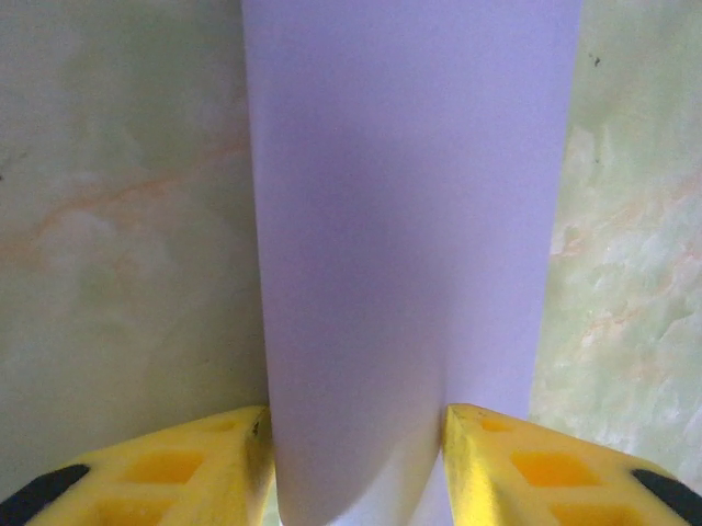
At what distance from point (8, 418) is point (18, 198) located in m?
0.035

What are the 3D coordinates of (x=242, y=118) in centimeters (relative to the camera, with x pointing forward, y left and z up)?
(7.6, 1.9, 2.5)

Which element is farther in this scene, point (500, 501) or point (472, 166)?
point (472, 166)

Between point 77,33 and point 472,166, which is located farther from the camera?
point 472,166

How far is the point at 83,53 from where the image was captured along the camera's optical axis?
0.063 m

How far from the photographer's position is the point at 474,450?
2.88 inches

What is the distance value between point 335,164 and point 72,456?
6.8cm

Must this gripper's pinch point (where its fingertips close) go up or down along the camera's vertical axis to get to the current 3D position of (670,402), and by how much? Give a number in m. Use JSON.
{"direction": "down", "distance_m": 0.036}

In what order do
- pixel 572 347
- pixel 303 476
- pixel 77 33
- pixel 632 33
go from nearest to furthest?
pixel 77 33 → pixel 303 476 → pixel 632 33 → pixel 572 347

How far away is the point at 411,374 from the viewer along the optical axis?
8.7 cm

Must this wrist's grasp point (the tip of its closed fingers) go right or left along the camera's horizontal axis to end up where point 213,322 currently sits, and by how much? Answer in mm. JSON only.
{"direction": "left", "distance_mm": 27}

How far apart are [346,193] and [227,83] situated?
2.8 cm

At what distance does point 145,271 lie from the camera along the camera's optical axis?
0.074 meters

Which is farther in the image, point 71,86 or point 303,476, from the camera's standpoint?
point 303,476

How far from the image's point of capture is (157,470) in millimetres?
70

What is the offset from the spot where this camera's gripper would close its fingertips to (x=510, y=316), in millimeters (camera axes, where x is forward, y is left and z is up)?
(17, -40, 16)

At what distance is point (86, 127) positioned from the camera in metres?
0.065

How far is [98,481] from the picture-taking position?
6.1cm

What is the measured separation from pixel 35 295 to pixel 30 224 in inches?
0.44

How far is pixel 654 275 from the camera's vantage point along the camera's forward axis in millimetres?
164

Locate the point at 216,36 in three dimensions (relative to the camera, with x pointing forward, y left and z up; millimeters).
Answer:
(71, 22, 37)

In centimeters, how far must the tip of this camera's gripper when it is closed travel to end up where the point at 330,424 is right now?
1.4

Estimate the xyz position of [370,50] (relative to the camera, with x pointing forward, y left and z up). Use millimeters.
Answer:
(69, -3, 34)

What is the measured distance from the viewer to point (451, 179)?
8.4 centimetres

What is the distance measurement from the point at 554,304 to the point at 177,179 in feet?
0.379

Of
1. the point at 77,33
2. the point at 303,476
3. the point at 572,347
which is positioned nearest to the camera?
the point at 77,33

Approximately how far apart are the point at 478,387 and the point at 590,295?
0.217 feet
